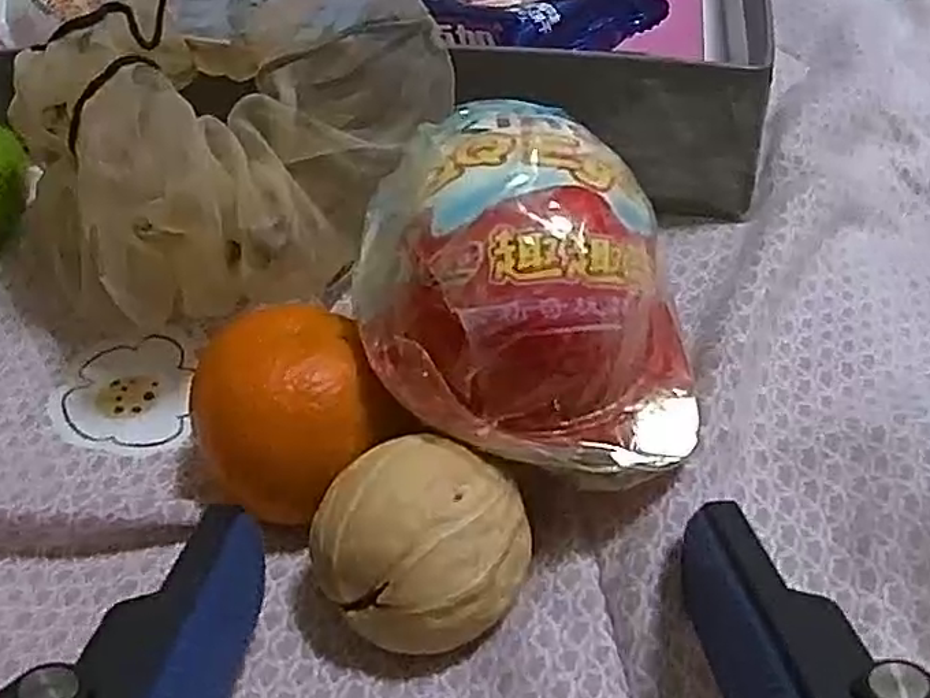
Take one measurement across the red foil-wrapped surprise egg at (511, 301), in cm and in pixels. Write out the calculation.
Actual size ≈ 5.0 cm
Endpoints: (358, 338), (663, 265)
Size in the image = √((663 - 358)² + (338 - 265)²) = 314 px
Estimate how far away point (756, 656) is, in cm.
8.5
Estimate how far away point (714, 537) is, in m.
0.11
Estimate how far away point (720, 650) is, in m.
0.10
